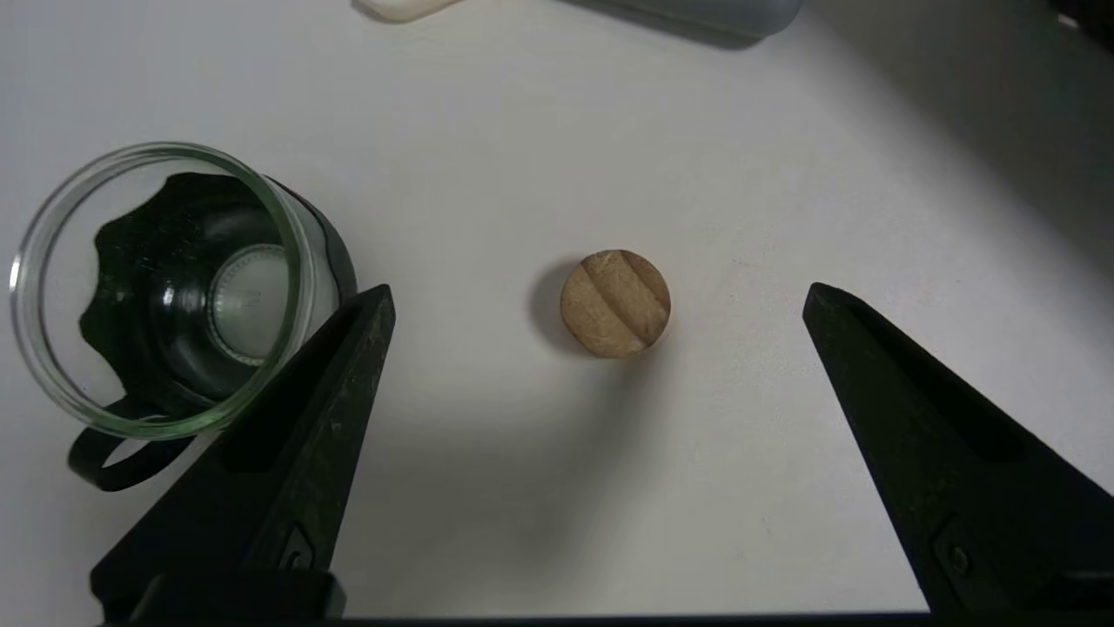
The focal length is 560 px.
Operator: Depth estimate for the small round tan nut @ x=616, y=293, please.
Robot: Around 17 centimetres
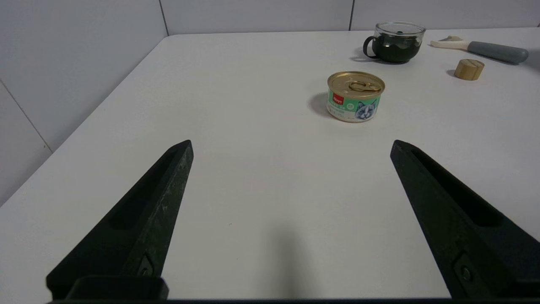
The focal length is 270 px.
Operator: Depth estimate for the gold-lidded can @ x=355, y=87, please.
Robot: Around 32 centimetres
